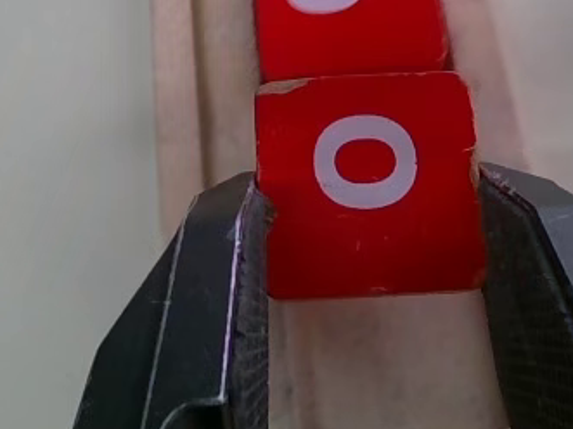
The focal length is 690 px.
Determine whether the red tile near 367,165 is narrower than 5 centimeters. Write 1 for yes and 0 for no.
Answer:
1
